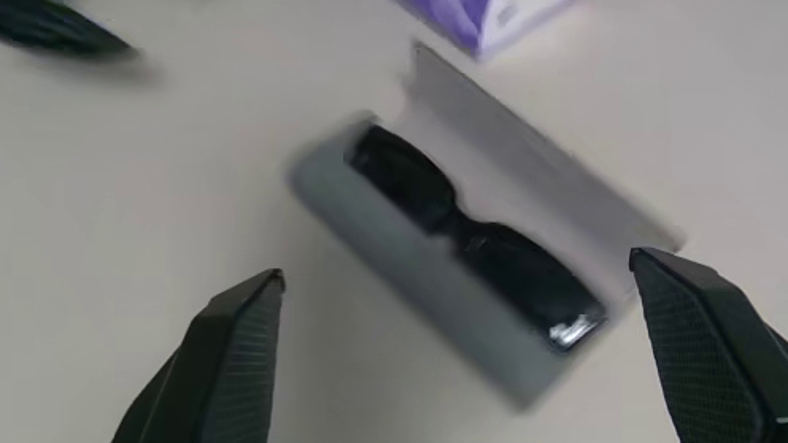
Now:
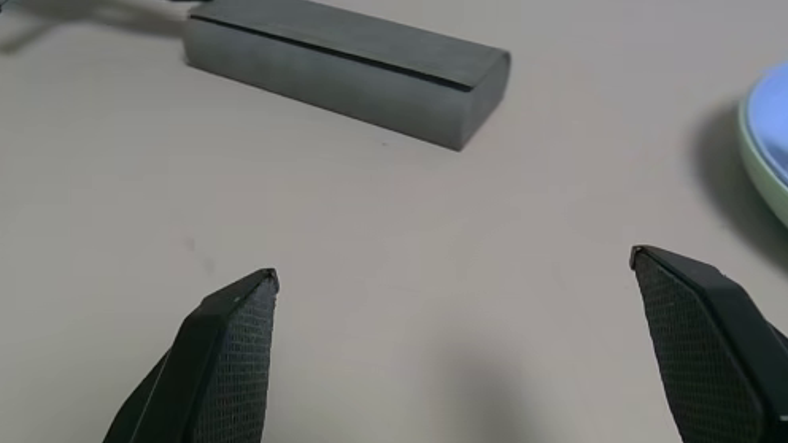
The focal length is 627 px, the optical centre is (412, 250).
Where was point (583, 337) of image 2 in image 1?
out of view
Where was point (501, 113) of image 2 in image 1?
[603, 334]
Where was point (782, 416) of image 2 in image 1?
on the gripper
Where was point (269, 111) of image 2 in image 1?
[350, 281]
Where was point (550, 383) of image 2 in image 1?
out of view
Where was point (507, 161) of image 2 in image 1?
[582, 416]
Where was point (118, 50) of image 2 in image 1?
[230, 145]
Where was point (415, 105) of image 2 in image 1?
[493, 345]
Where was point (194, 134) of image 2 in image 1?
hidden
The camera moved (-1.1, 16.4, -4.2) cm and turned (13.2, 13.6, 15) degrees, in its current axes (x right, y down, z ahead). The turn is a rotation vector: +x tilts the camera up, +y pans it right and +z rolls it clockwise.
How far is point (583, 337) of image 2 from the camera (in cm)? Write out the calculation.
Same point in image 1: out of view, so can't triangulate
Estimated depth ≈ 23.0 cm
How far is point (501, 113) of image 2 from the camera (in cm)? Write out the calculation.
Same point in image 1: (603, 334)
Lens distortion: small
Corrected for the turn = (603, 334) rotated by (-13.2, -13.6, -15) degrees = (489, 445)
Shift in y = 445 − 113 = 332 px
Pixels from centre = 445 − 250 = 195 px
Depth = (focal length × move down − pixels from centre × move ahead) ÷ shift = (627 × 16.4 − 195 × (-4.2)) ÷ 332 = (10282.8 − (-819)) ÷ 332 = 11101.8 ÷ 332 = 33.4 cm
